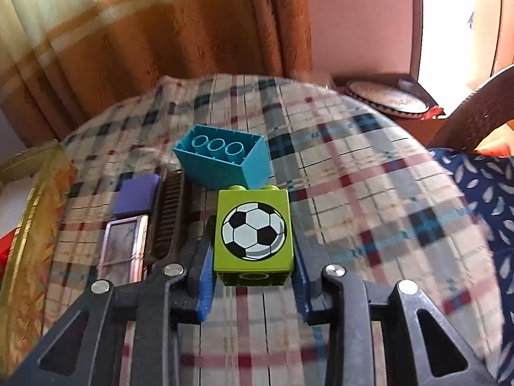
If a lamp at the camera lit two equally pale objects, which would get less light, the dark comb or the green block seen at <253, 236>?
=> the dark comb
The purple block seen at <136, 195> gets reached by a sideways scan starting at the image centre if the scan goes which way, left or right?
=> left
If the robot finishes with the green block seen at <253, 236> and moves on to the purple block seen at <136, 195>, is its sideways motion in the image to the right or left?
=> left
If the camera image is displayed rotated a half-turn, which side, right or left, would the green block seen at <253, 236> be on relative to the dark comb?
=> left
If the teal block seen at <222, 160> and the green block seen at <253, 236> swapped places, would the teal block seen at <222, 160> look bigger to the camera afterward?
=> yes
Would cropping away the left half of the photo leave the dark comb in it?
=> no
